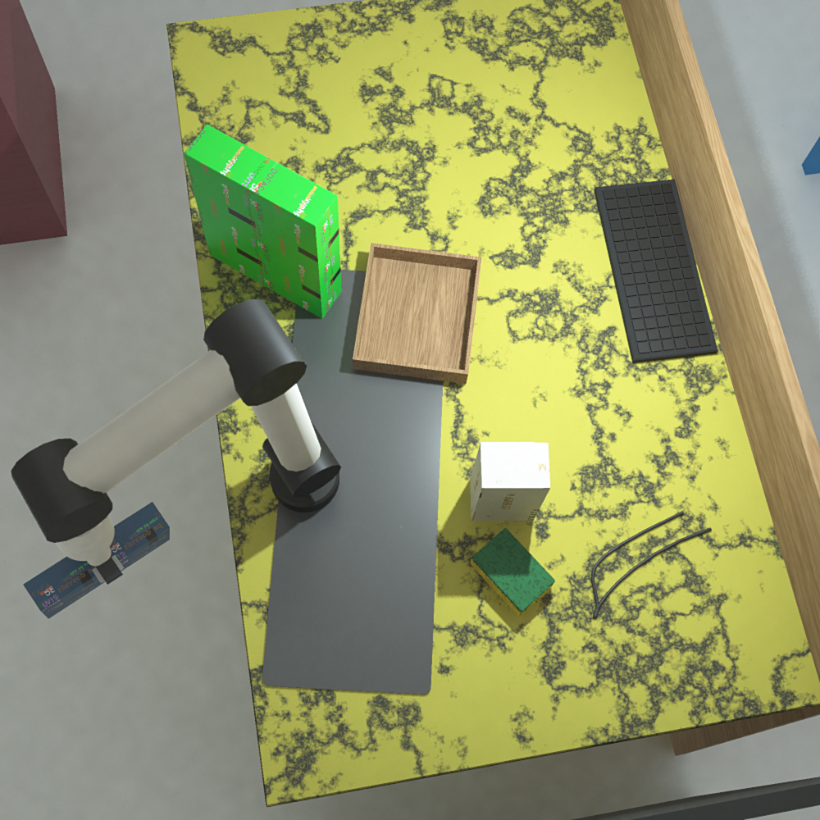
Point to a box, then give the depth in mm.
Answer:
(266, 220), 1562 mm

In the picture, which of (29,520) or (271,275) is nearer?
(271,275)

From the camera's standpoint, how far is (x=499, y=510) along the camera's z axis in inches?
63.26

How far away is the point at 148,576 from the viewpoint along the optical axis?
8.018ft

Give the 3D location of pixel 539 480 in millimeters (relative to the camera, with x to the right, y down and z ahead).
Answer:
(169, 91, 1512)

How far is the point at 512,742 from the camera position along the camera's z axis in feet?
5.088

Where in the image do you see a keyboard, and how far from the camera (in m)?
(654, 271), 1.793 m

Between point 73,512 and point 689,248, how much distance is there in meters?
1.062

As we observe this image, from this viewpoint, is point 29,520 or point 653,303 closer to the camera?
point 653,303

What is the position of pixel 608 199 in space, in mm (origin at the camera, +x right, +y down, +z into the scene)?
(312, -332, 1835)

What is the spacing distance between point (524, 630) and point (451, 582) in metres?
0.120

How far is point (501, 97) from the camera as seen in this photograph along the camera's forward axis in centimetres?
191.2

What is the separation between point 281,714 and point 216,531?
0.973 m

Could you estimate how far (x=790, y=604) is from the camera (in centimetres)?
163.1

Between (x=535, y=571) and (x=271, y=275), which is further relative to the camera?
(x=271, y=275)

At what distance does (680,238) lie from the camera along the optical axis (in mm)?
1812

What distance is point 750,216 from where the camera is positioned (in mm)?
2807

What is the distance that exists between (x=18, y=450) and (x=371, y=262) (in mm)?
1150

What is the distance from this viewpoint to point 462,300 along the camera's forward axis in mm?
1772
